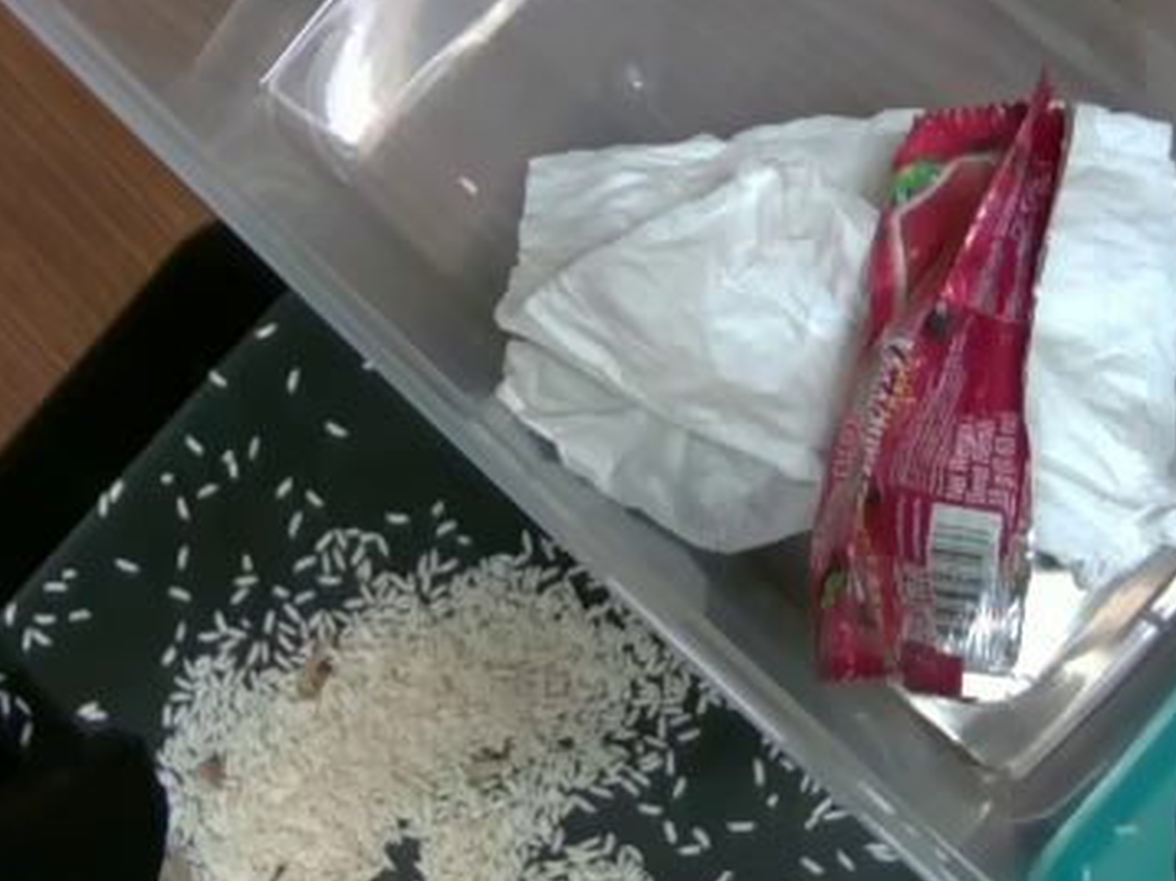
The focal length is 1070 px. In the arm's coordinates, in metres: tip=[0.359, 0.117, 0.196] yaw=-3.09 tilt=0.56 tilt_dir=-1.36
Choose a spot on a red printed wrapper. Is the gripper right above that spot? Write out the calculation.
Red printed wrapper: at (924, 498)
Where the gripper would land: (725, 653)
Gap right in the picture ≈ 0.043 m
Gap up in the picture ≈ 0.030 m
Picture right, in the arm's axes = (cos(yaw), sin(yaw)) = (cos(-3.09), sin(-3.09)) = (-0.999, -0.052)
Picture up, in the arm's axes = (-sin(yaw), cos(yaw)) = (0.052, -0.999)
Move = gap right × picture right + gap up × picture up = 0.043 × (-0.999, -0.052) + 0.030 × (0.052, -0.999) = (-0.041, -0.032) m
Goal = tip + move = (0.359, 0.117) + (-0.041, -0.032) = (0.318, 0.085) m
Length of the move = √((-0.041)² + (-0.032)²) = 0.052 m
Lined up (within 0.02 m)? 0.052 ≥ 0.02, so no
